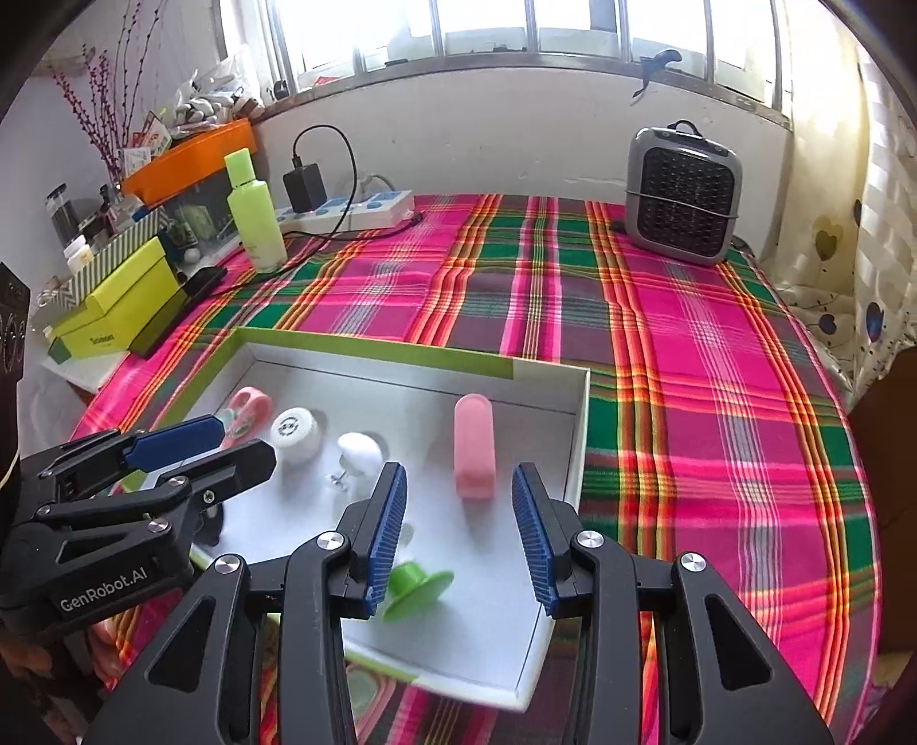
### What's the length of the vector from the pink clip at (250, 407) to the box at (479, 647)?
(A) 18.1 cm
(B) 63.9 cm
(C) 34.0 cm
A

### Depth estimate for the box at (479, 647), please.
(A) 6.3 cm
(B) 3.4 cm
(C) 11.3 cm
C

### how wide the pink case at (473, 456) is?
1.8 cm

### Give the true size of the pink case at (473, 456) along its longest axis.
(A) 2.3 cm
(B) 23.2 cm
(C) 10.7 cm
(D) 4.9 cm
D

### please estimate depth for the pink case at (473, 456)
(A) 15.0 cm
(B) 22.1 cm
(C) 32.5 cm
A

